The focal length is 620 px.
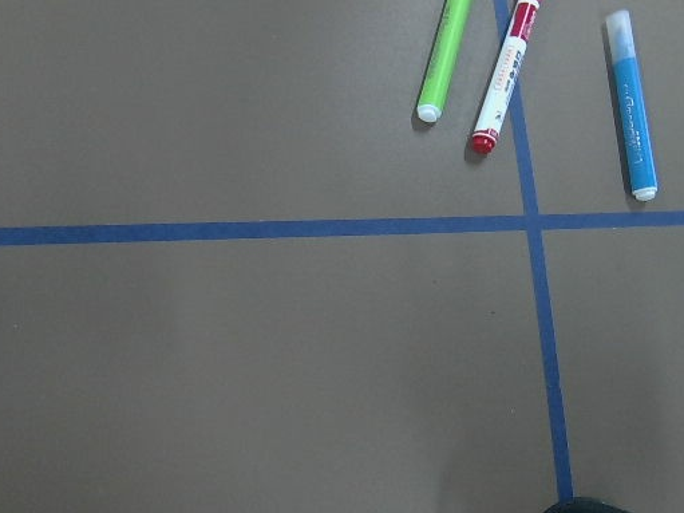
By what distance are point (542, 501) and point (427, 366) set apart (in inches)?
4.15

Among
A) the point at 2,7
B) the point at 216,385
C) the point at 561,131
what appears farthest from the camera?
the point at 561,131

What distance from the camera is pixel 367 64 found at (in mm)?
400

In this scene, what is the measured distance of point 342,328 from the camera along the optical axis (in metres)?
0.362

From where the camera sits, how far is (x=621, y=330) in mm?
391

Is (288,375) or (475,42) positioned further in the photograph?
(475,42)

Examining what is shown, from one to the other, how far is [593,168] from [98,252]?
1.030 feet

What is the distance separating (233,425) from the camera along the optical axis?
1.119 feet

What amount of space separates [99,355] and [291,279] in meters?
0.111

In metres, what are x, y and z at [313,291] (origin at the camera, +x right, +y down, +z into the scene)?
(-0.016, 0.020, 0.364)

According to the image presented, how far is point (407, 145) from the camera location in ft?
1.290

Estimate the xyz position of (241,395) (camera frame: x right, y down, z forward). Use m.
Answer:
(-0.056, 0.077, 0.345)

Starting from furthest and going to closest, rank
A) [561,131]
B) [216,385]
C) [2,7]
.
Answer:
[561,131], [2,7], [216,385]

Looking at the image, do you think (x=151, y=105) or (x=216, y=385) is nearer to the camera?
(x=216, y=385)

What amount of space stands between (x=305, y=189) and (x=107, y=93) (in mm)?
126

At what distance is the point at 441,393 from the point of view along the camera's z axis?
363 mm

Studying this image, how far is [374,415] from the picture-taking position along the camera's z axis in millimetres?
354

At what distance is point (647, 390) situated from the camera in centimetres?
38.4

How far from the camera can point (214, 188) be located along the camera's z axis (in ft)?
1.205

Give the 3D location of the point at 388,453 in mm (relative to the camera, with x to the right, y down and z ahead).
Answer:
(27, 113, 351)

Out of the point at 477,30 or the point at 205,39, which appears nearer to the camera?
the point at 205,39

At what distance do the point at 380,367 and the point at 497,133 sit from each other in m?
0.163

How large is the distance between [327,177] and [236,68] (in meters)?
0.086
